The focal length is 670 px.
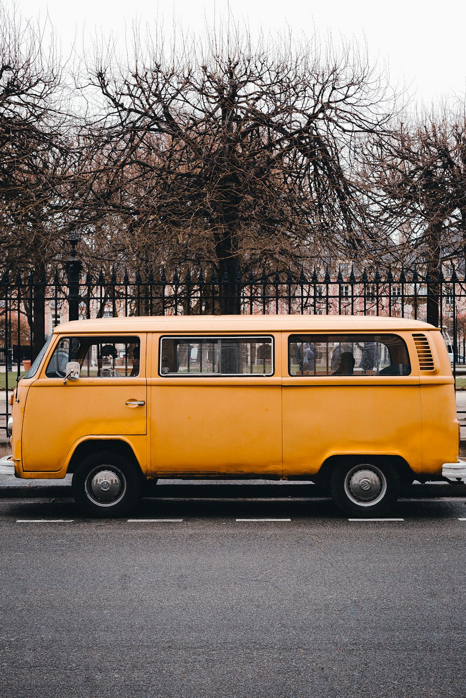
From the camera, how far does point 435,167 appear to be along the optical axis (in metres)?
16.2

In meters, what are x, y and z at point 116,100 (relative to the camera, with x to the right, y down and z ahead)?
(-2.46, -5.25, 14.09)

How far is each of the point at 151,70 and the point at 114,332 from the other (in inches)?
338

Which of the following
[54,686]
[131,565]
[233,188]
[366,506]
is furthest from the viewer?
[233,188]

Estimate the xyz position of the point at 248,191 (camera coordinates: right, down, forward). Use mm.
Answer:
(306, -3179, 13500)

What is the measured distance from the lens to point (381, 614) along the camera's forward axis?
171 inches

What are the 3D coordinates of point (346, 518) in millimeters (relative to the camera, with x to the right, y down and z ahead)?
(1221, 1828, 7188)

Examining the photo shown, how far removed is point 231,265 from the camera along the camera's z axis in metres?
14.4

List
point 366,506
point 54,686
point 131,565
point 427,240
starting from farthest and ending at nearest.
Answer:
point 427,240 → point 366,506 → point 131,565 → point 54,686

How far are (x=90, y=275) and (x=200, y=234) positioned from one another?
11.4 ft

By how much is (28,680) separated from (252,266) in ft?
45.2

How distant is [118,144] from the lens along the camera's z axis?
48.5 feet

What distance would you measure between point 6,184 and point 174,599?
12.6m

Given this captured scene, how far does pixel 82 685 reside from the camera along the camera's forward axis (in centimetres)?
338

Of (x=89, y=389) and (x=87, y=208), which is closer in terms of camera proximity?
(x=89, y=389)

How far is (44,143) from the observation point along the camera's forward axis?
49.1 ft

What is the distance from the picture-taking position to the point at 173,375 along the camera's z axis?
7.31 m

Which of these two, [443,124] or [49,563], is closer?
[49,563]

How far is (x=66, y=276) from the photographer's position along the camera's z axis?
79.6ft

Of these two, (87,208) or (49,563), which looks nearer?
(49,563)

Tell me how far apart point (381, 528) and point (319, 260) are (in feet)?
28.7

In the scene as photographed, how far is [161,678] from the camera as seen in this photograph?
11.3 ft

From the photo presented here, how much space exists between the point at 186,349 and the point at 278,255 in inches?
293
